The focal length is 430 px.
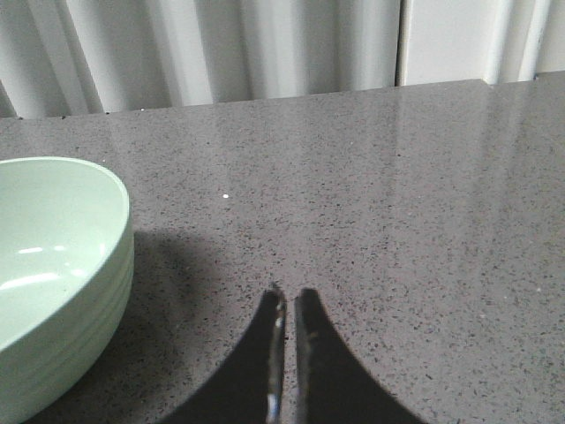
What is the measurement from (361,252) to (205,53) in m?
0.39

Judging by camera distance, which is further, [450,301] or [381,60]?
[381,60]

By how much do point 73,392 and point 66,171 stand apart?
147 millimetres

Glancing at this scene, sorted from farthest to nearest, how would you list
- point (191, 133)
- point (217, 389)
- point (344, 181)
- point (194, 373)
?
1. point (191, 133)
2. point (344, 181)
3. point (194, 373)
4. point (217, 389)

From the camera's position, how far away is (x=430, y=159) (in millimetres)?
451

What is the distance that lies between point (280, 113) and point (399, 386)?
0.41 m

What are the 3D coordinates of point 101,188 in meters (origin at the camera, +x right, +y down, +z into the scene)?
(-0.125, -0.010, 0.296)

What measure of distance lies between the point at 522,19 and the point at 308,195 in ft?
1.29

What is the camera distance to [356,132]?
1.695ft

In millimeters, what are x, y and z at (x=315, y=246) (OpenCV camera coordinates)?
(24, 36, 355)

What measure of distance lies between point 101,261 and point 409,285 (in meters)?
0.21

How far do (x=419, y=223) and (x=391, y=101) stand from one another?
26.5 centimetres

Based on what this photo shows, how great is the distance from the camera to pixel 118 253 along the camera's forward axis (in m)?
0.23

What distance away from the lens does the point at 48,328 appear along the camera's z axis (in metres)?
0.19

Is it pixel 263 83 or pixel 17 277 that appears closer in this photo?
pixel 17 277

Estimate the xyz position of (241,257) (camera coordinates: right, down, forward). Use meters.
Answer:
(-0.036, 0.044, 0.351)

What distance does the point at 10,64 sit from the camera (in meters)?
0.60

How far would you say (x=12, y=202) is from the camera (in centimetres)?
31.9

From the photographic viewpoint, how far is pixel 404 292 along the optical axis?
0.31m

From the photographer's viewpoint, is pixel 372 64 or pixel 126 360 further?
pixel 372 64

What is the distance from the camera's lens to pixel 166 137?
0.55 meters

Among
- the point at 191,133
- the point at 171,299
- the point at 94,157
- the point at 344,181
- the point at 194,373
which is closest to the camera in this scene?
the point at 194,373

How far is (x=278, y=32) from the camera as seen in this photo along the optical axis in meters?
0.59
